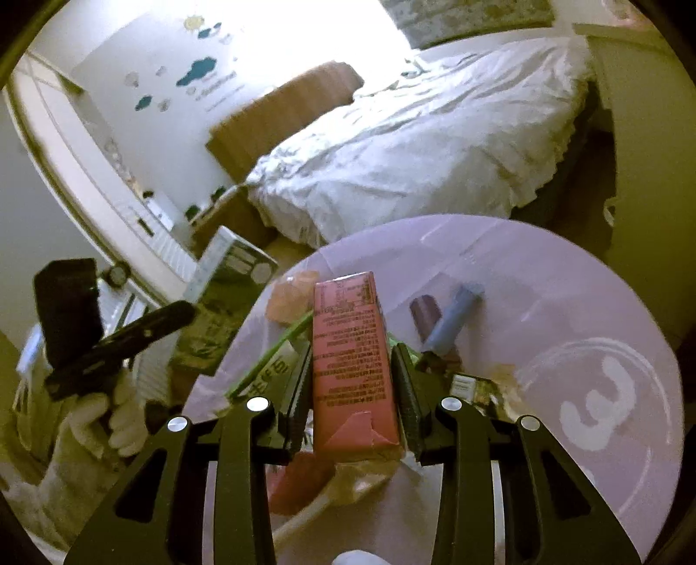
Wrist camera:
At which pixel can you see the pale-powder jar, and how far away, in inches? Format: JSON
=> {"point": null, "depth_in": null}
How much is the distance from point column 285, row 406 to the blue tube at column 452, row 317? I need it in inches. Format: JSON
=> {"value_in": 6.2}
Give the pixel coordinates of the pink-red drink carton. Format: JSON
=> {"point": [352, 356]}
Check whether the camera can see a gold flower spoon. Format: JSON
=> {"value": false}
